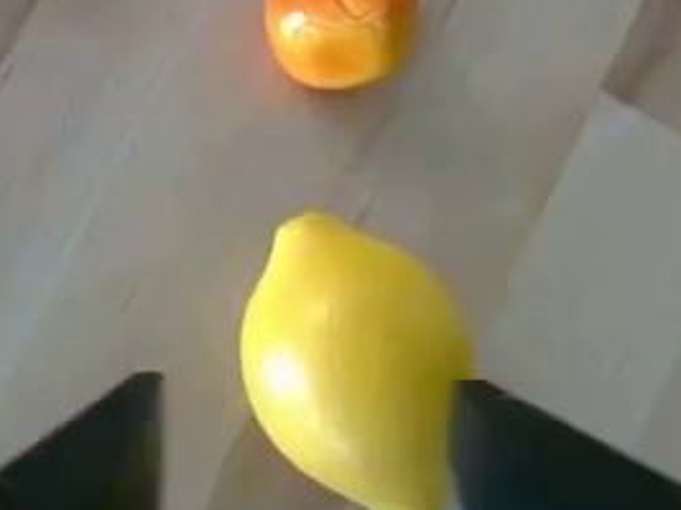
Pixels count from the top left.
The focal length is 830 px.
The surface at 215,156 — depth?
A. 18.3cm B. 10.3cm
A
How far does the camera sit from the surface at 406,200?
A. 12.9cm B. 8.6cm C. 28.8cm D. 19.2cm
D
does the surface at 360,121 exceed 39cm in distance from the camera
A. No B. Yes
A
